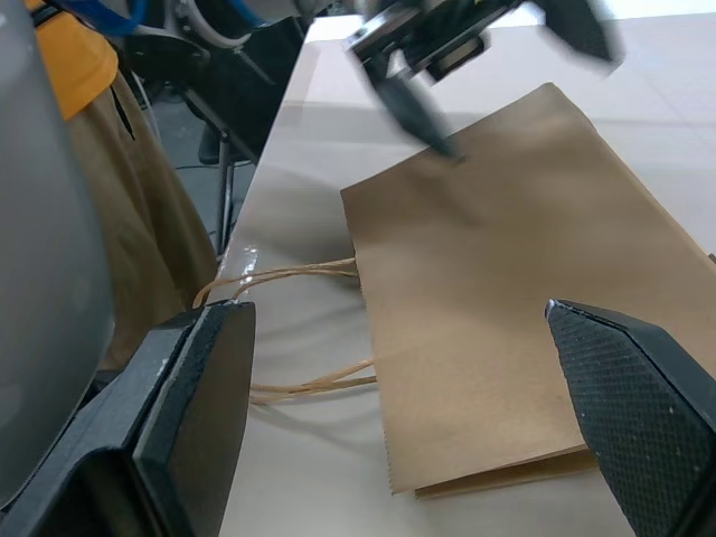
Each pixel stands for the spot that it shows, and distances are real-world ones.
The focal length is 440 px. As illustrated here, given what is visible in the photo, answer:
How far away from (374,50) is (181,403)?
0.192 m

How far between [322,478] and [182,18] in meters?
0.288

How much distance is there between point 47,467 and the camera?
5.4cm

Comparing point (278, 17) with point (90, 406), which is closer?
point (90, 406)

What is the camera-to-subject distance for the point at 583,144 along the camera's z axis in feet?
0.693

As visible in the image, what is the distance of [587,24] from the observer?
204 mm

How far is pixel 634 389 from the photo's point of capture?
7.1 cm

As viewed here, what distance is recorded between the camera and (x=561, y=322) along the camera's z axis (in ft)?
0.322

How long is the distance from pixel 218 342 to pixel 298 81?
0.506m

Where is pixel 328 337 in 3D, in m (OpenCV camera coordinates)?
(-0.013, 0.038, 0.243)

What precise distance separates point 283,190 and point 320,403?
0.196 m

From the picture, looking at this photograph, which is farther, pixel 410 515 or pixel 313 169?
pixel 313 169

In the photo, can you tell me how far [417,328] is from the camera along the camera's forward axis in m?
0.188

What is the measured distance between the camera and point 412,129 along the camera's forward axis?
213 mm

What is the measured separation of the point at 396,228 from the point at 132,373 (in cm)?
17.8

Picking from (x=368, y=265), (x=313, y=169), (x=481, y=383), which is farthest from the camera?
(x=313, y=169)

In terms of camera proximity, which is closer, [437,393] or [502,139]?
[437,393]

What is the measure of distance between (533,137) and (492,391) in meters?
0.137

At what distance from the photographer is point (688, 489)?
0.061 meters

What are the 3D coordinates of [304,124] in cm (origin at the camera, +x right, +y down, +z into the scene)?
(-4.7, -14.4, 43.7)

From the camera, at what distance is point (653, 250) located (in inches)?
6.77

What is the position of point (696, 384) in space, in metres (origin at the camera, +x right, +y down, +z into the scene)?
(0.051, 0.017, 0.064)

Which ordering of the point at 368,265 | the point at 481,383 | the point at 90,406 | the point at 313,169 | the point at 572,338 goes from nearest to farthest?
the point at 90,406, the point at 572,338, the point at 481,383, the point at 368,265, the point at 313,169
